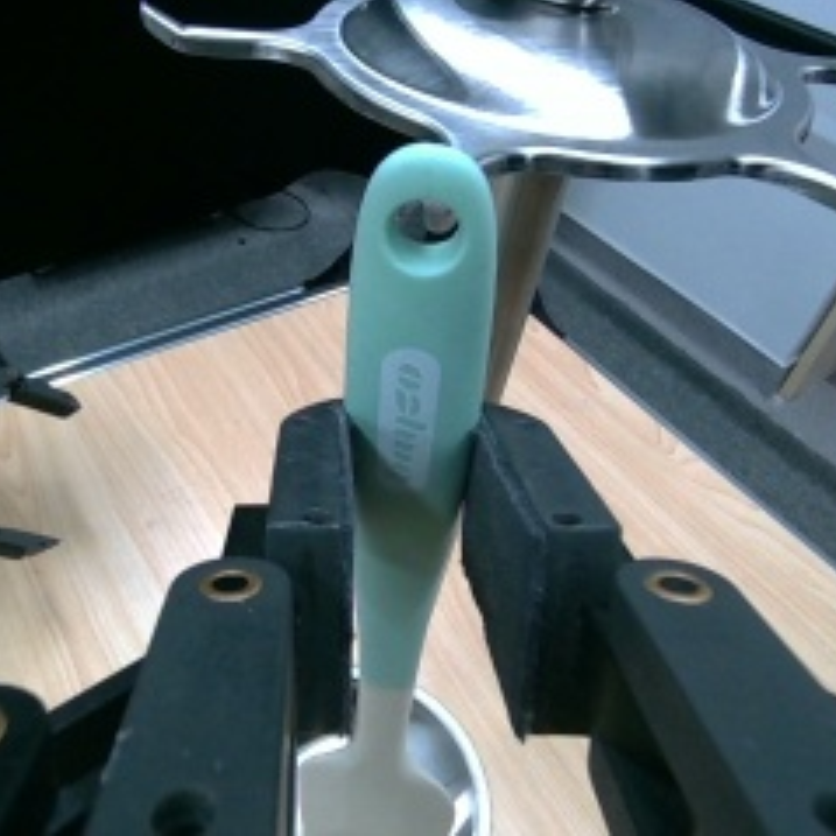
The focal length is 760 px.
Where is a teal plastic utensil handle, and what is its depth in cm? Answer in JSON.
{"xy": [421, 285], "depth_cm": 8.7}
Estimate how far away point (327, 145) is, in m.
1.871
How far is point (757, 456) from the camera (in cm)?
143.6
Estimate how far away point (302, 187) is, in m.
2.000
